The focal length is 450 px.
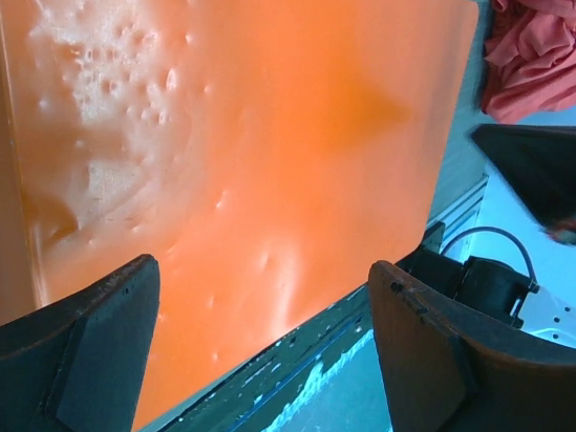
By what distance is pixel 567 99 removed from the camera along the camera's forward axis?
0.60 m

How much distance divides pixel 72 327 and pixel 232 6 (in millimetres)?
125

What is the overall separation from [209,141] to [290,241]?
0.286 ft

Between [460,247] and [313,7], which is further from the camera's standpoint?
[460,247]

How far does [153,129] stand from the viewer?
15.3cm

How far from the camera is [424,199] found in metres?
0.38

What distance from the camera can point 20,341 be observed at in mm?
73

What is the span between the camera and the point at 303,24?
0.633 feet

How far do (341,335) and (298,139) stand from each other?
366 mm

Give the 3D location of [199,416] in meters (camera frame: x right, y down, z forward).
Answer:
(-0.072, 0.163, 0.366)

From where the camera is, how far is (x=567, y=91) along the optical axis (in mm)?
583

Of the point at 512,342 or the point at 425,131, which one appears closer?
the point at 512,342

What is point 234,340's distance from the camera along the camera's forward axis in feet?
0.78

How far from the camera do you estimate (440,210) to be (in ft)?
2.22

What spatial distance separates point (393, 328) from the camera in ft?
0.38

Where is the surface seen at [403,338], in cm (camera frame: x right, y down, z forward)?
(2.7, 2.9, 10.8)

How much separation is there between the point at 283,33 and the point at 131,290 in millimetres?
123

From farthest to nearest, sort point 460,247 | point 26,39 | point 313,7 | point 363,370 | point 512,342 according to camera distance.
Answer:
1. point 460,247
2. point 363,370
3. point 313,7
4. point 26,39
5. point 512,342

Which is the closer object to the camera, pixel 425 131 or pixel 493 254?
pixel 425 131

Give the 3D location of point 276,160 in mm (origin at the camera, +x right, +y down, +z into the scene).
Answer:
(-6, -26, 211)

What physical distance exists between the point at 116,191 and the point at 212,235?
54 millimetres

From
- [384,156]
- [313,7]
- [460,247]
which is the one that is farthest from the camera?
[460,247]

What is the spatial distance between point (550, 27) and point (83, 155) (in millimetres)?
560
